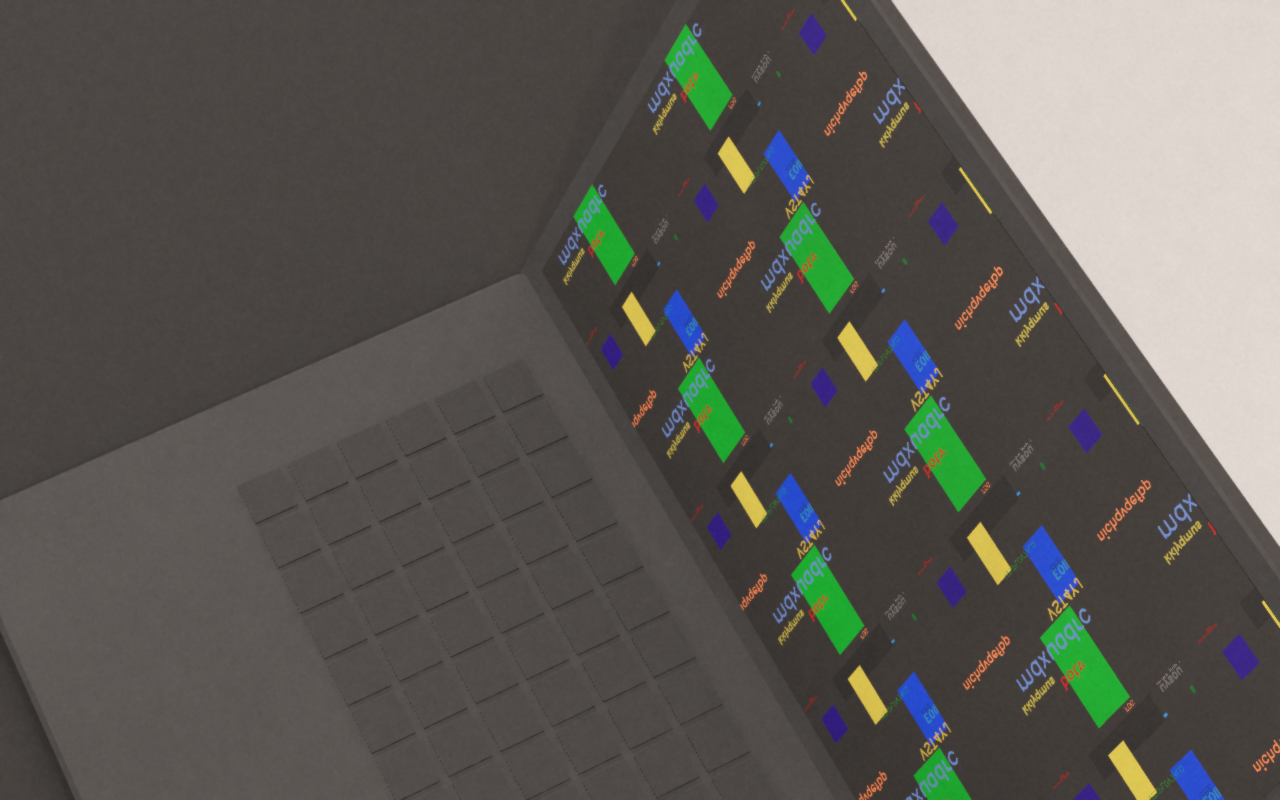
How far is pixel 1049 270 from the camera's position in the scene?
0.748 meters

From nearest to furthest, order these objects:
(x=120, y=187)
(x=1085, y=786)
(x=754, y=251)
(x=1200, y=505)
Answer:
(x=1200, y=505) < (x=1085, y=786) < (x=754, y=251) < (x=120, y=187)

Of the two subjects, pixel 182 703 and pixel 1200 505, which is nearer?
pixel 1200 505

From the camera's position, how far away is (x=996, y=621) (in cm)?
78.6

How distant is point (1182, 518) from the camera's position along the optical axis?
2.367ft

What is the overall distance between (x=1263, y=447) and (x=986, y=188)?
929 millimetres

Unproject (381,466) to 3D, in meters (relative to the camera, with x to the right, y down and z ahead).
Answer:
(-0.090, 0.023, 0.916)

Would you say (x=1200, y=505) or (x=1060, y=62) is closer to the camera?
(x=1200, y=505)

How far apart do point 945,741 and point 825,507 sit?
0.084m

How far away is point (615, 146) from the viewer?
0.900m

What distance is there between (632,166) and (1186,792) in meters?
0.292

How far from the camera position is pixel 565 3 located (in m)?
1.030

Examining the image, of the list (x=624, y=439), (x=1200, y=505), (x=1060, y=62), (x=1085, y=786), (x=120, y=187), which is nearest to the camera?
(x=1200, y=505)

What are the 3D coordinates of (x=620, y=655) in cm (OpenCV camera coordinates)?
(-0.7, 8.6, 88.2)

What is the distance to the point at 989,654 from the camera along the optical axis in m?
0.790

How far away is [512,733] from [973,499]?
18.3 centimetres

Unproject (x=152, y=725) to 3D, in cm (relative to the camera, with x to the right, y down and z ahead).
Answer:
(-16.1, 10.8, 86.9)

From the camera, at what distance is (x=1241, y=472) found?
1.633m

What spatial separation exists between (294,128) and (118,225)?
0.077 metres

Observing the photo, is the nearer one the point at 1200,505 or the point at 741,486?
the point at 1200,505

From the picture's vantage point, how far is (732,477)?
876 millimetres

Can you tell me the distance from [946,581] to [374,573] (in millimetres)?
207

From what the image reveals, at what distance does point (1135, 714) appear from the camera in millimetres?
746
